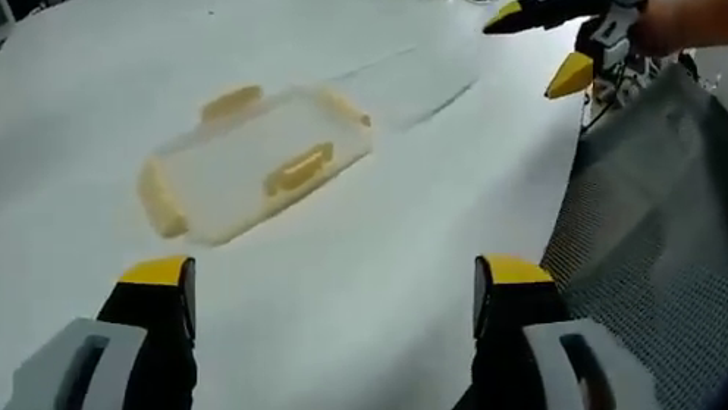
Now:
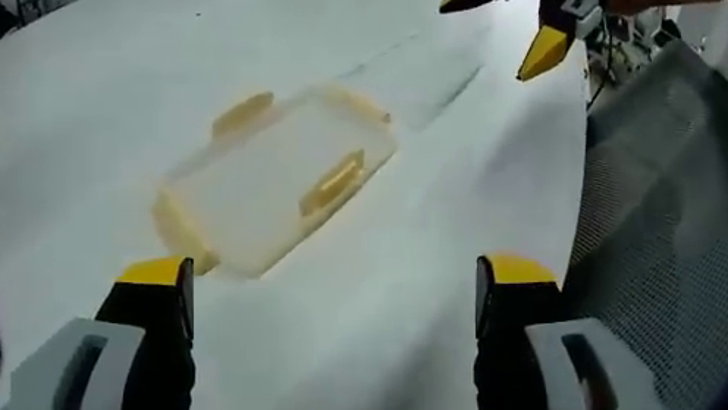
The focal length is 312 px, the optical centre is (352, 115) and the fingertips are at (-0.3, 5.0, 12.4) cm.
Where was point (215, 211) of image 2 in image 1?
[193, 185]
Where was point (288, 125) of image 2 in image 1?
[272, 118]
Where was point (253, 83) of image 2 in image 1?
[248, 78]
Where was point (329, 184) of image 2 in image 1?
[293, 169]
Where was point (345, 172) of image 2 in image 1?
[310, 161]
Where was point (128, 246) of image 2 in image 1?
[112, 208]
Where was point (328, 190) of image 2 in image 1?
[292, 175]
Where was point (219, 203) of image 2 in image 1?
[198, 179]
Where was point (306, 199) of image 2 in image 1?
[269, 180]
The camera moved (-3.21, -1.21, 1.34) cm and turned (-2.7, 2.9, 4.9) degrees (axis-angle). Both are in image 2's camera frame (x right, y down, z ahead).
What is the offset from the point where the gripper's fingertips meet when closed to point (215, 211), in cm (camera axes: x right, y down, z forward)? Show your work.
Same point in image 1: (193, 185)
Lens distortion: too large to triangulate
Depth by eye ≈ 19.6 cm
Right of the camera ≈ -9.6 cm
Down from the camera ≈ 6.7 cm
Offset = (right, down, depth) − fingertips = (-9.6, 6.7, 19.6) − (-0.3, 5.0, 12.4) = (-9.3, 1.7, 7.2) cm
If I closed now, would that point be between the fingertips? no
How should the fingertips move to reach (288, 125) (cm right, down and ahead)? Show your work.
Same point in image 1: (272, 118)
Lens distortion: small
Corrected for the turn = (272, 118) rotated by (2.7, -2.9, -4.9) degrees = (255, 111)
Disparity in x = 255 − 288 = -33 px
Pixels from centre = 255 − 352 = -97 px
Depth = (focal length × move right − pixels from centre × move ahead) ÷ disparity = (312 × (-3.21) − (-97) × 1.34) ÷ (-33) = (-1001.52 − (-129.98)) ÷ (-33) = -871.54 ÷ (-33) = 26.4 cm
Right of the camera = (x − centre x) × depth ÷ focal length = (288 − 352) × 26.4 ÷ 312 = -5.4 cm
Down from the camera = (y − centre y) × depth ÷ focal length = (125 − 115) × 26.4 ÷ 312 = 0.8 cm
Offset = (right, down, depth) − fingertips = (-5.4, 0.8, 26.4) − (-0.3, 5.0, 12.4) = (-5.1, -4.2, 14.0) cm
If I closed now, would that point be between the fingertips? no
